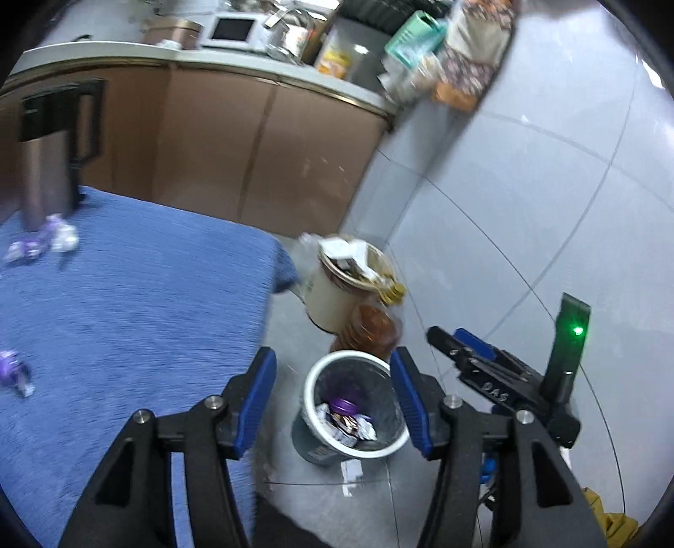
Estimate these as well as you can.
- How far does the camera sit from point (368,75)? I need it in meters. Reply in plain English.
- The z-distance from the camera to point (368,75) is 1.050 m.
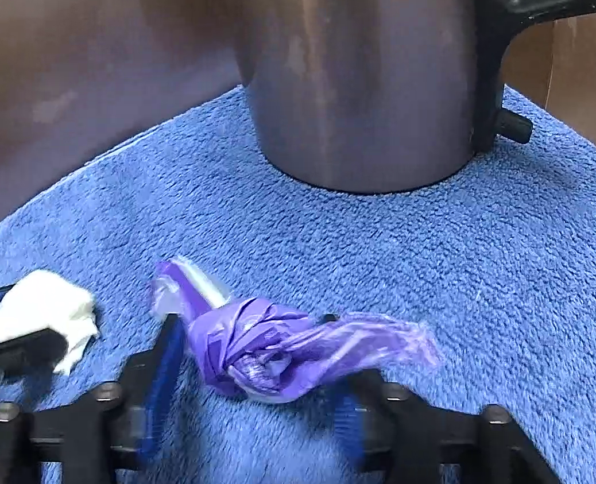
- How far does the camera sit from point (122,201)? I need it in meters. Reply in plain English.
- The z-distance from the camera to point (122,201) is 0.212 m.
